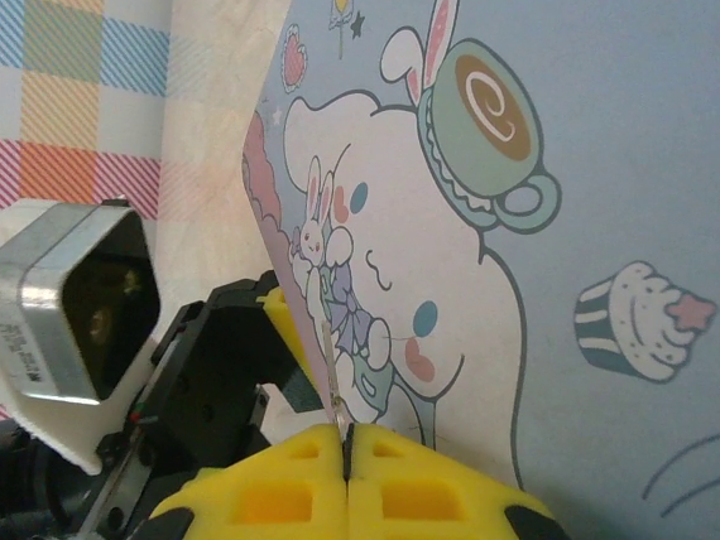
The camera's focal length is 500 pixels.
Q1. how far is the spot at [48, 498] from the spot at [478, 165] in real life
No need to be exact.
A1. 17 cm

Q2. At what distance from the camera does the spot at [24, 46] appear? No need to be exact.
A2. 59 cm

Q3. Find the depth of the spot at [478, 165]. No need to be exact.
A3. 8 cm

Q4. Distance of the spot at [24, 46] relative to the spot at [481, 347]? No need to be exact.
A4. 73 cm

Q5. Check whether the distance from the camera to the spot at [212, 83] exceeds 23 cm.
A5. yes

Q6. Can you measure the spot at [212, 83] to the spot at [500, 398]? No need to be exact.
A6. 46 cm

Q7. What's the z-distance of the spot at [500, 398] from the camera? No need to be exact.
A7. 8 cm

Q8. Report the depth value at the spot at [48, 498]. No need to be exact.
A8. 16 cm

